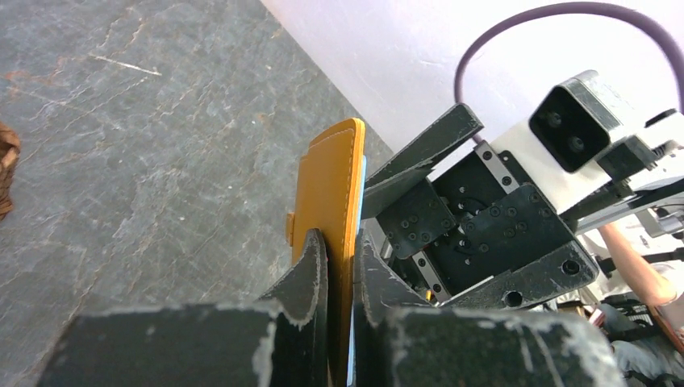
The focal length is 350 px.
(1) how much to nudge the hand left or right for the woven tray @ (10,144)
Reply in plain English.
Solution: Just about 19.1 cm to the left.
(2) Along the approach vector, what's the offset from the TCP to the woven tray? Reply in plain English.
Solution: The woven tray is 6.9 cm ahead.
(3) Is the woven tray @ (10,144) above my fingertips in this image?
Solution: Yes.
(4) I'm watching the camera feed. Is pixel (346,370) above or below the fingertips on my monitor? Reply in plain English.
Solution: In the picture, pixel (346,370) is below the fingertips.
